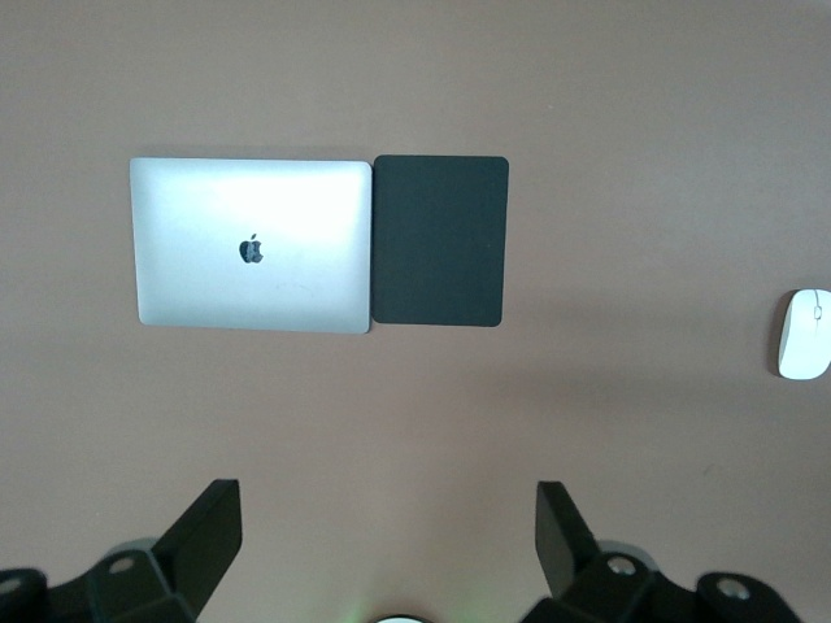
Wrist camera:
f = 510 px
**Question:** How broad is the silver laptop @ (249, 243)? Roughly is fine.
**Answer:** ~8 inches.

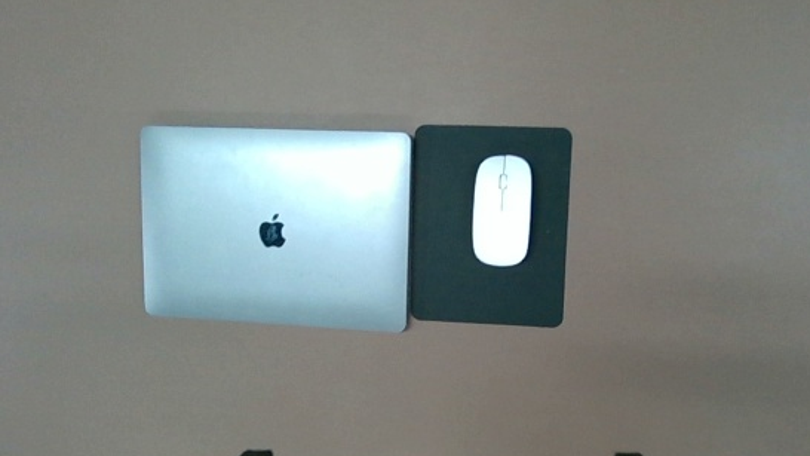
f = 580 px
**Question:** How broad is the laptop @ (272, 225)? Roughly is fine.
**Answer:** ~8 inches.

